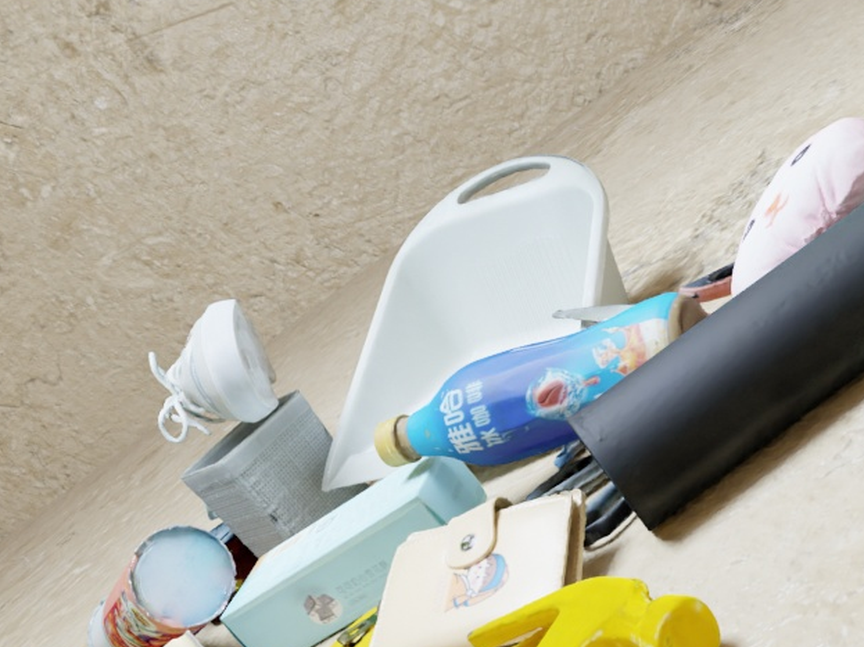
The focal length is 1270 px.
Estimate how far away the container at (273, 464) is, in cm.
96.9
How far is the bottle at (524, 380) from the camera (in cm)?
73.4
